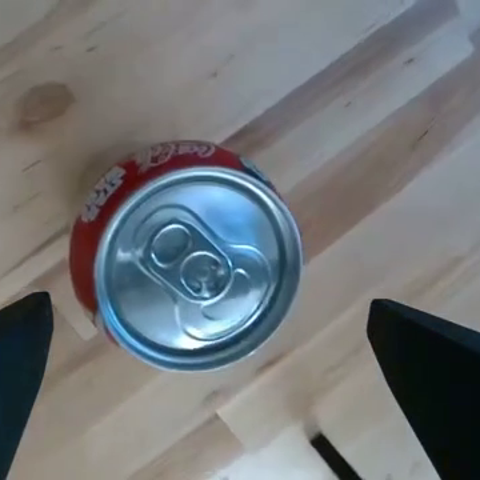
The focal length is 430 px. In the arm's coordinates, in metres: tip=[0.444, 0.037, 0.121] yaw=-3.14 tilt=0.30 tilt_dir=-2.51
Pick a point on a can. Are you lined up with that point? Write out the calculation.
Can: pixel (186, 255)
Going straight down, the gripper lands at: (182, 275)
Gap right in the image ≈ 0.001 m
Gap up in the image ≈ 0.006 m
Image right, in the arm's axes = (cos(yaw), sin(yaw)) = (cos(-3.14), sin(-3.14)) = (-1.000, -0.002)
Image up, in the arm's axes = (-sin(yaw), cos(yaw)) = (0.002, -1.000)
Move = gap right · image right + gap up · image up = 0.001 · (-1.000, -0.002) + 0.006 · (0.002, -1.000) = (-0.001, -0.006) m
New position = tip + move = (0.444, 0.037) + (-0.001, -0.006) = (0.443, 0.031) m
Length of the move = √((-0.001)² + (-0.006)²) = 0.006 m
Lined up (within 0.02 m)? 0.006 < 0.02, so yes
